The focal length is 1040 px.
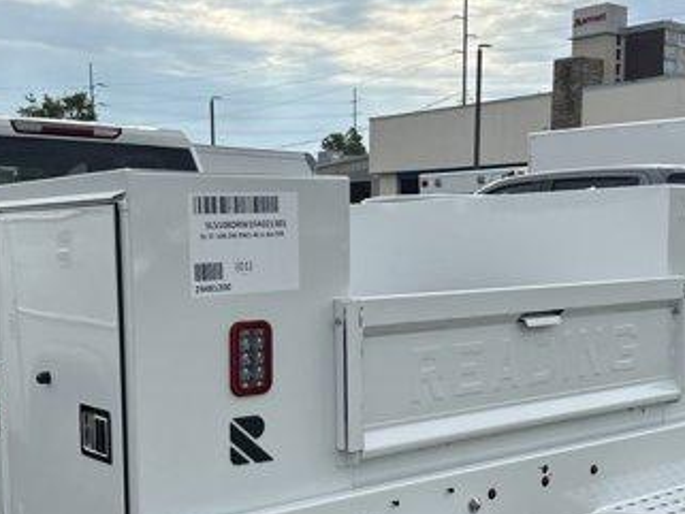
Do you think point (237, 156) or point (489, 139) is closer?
point (237, 156)

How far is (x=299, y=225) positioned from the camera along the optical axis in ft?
8.90

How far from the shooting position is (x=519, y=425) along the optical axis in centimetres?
321

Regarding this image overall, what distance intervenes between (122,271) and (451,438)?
112 centimetres

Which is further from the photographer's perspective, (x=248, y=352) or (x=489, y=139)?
(x=489, y=139)

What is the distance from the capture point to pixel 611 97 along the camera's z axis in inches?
1533

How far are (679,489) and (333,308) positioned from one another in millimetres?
1618

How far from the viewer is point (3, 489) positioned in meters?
3.10

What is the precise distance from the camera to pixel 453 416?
3067mm

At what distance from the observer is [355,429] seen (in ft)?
9.11

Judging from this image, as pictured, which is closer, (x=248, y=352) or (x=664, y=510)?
(x=248, y=352)

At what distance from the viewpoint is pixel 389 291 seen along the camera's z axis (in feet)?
14.4

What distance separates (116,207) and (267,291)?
17.8 inches

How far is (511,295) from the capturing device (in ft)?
10.4

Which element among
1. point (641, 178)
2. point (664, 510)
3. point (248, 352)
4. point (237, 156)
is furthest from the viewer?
point (237, 156)

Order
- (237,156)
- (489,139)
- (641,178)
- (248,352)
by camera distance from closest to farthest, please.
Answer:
(248,352) < (641,178) < (237,156) < (489,139)

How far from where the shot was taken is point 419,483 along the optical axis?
2.94 m

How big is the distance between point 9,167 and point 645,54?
56.5m

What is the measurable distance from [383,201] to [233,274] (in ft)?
6.99

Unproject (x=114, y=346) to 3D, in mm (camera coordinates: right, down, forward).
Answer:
(-550, 216, 2475)

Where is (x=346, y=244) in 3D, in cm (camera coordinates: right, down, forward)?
(1, -3, 286)

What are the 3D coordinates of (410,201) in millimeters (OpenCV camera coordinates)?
(289, -234, 4506)

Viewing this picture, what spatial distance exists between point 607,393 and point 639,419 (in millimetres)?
219
